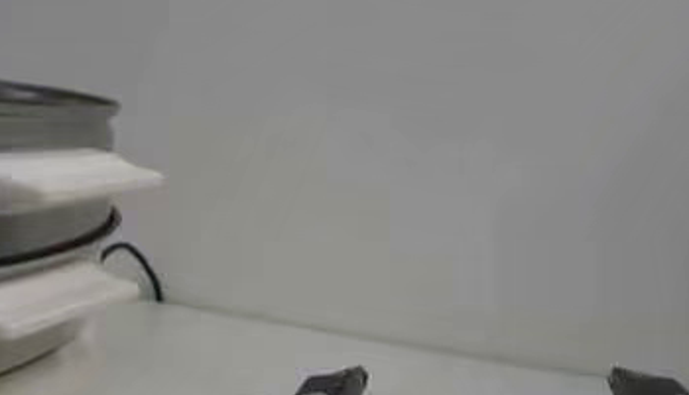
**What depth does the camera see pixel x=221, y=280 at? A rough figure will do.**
Roughly 699 mm.

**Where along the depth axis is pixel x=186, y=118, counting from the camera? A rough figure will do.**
Roughly 689 mm.

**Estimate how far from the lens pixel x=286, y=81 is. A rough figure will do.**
Roughly 651 mm.

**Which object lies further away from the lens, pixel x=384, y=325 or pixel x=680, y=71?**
Pixel x=384, y=325.

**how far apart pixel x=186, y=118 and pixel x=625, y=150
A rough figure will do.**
Roughly 426 mm.

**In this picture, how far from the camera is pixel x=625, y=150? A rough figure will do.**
Roughly 550 mm.

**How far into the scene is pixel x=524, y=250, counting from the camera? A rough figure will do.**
Roughly 593 mm.

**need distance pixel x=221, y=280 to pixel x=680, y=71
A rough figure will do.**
Roughly 486 mm.

